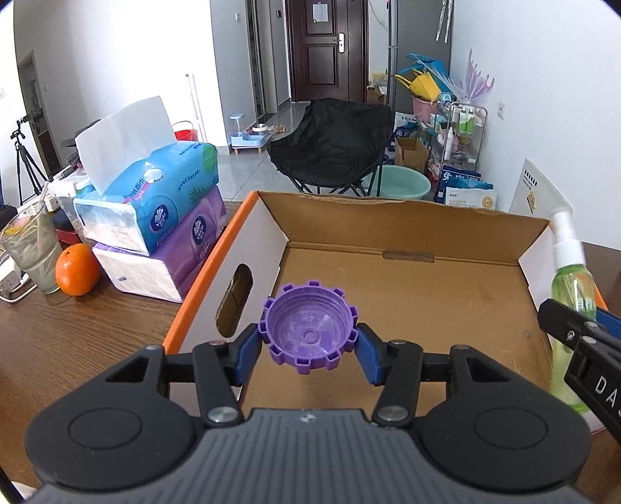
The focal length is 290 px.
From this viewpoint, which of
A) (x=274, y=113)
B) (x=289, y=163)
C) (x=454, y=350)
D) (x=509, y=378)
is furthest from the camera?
(x=274, y=113)

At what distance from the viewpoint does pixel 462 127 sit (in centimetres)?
137.2

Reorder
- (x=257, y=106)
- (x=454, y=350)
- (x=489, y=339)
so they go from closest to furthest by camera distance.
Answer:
1. (x=454, y=350)
2. (x=489, y=339)
3. (x=257, y=106)

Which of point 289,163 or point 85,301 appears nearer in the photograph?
point 85,301

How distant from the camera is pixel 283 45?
3.37m

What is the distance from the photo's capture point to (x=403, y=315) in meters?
0.25

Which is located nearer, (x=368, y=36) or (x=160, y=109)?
(x=160, y=109)

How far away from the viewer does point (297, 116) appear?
3365mm

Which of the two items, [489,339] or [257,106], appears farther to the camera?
[257,106]

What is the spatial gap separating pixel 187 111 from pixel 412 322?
273.8cm

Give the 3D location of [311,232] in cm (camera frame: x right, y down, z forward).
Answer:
(0.2, -2.8, 30.6)

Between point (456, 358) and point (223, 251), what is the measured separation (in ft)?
0.59

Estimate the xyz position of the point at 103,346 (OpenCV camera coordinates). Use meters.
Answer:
(-0.206, 0.087, 0.228)

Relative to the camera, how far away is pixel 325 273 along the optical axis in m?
0.29

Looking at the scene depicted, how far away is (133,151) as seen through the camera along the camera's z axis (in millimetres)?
227

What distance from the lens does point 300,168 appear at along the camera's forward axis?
1.30 meters

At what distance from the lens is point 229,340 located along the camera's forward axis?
0.20 meters

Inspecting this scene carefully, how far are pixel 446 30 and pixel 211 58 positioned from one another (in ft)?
6.76

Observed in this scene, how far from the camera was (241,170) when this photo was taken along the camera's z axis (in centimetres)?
226.4

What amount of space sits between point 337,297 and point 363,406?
0.10m

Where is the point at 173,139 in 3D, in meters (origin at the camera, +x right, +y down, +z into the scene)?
(-0.151, -0.133, 0.279)

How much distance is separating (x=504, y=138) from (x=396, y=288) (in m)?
1.47

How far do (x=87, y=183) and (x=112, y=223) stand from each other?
0.08 meters
